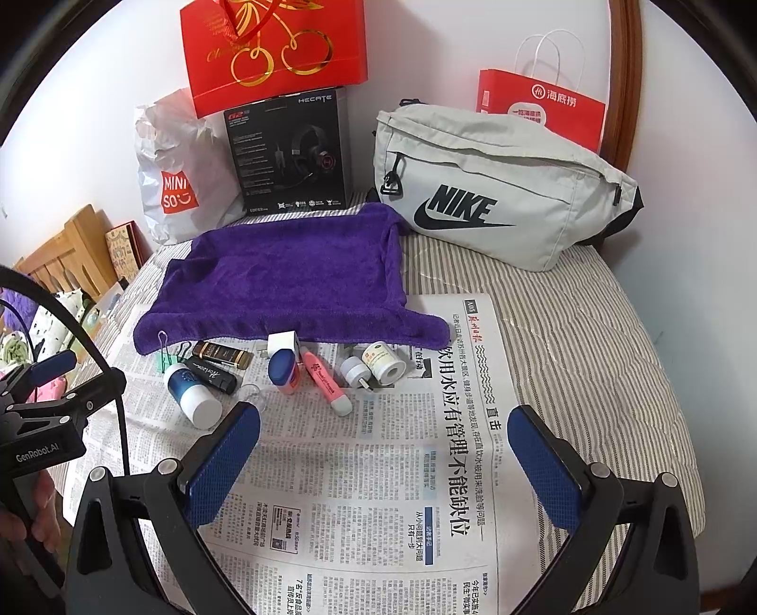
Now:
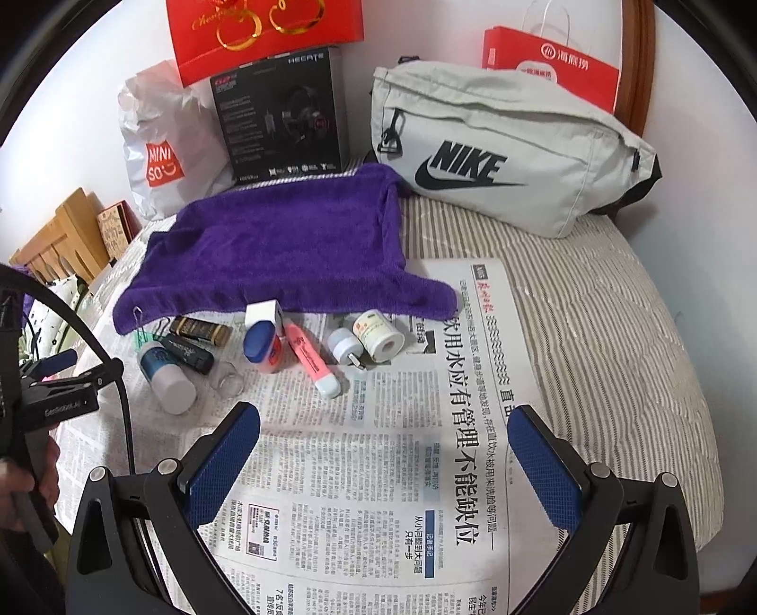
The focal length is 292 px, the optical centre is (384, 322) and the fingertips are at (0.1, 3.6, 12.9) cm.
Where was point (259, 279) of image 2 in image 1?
[277, 310]
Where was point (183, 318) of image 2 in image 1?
[206, 343]
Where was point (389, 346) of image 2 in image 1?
[393, 371]
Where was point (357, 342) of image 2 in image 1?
[366, 368]
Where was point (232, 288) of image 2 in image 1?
[252, 318]
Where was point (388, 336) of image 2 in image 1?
[392, 363]
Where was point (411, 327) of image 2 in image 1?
[411, 356]
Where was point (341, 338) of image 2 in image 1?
[353, 365]
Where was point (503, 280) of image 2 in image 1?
[491, 313]
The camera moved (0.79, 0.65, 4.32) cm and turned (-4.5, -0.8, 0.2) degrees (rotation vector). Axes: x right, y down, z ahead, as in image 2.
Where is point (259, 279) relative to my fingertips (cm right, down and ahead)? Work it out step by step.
In image 1: (277, 310)
Lens distortion: too large to triangulate
Depth: about 24.4 cm
Right of the camera: about -11.3 cm
Down from the camera: about -3.9 cm
From the fingertips = (right, down, depth) - fingertips = (-11.3, -3.9, 24.4) - (0.1, 3.6, 12.9) = (-11.4, -7.5, 11.5) cm
If I closed now, would that point be between the fingertips? no
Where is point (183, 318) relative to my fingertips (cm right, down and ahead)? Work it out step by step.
In image 1: (206, 343)
Lens distortion: too large to triangulate
Depth: about 26.0 cm
Right of the camera: about -21.6 cm
Down from the camera: about -0.5 cm
From the fingertips = (right, down, depth) - fingertips = (-21.6, -0.5, 26.0) - (0.1, 3.6, 12.9) = (-21.7, -4.1, 13.1) cm
If I closed now, would that point be between the fingertips? no
